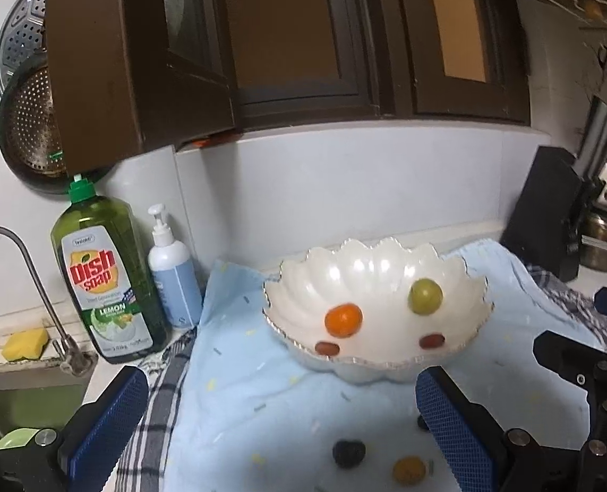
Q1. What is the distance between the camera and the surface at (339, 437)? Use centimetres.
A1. 26.8 cm

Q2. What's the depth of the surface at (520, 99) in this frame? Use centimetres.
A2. 59.2 cm

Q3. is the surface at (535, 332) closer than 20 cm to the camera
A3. No

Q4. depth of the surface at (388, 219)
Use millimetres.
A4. 544 mm

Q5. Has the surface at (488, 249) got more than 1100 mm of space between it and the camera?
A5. No

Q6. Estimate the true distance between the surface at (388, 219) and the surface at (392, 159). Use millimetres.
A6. 103 mm

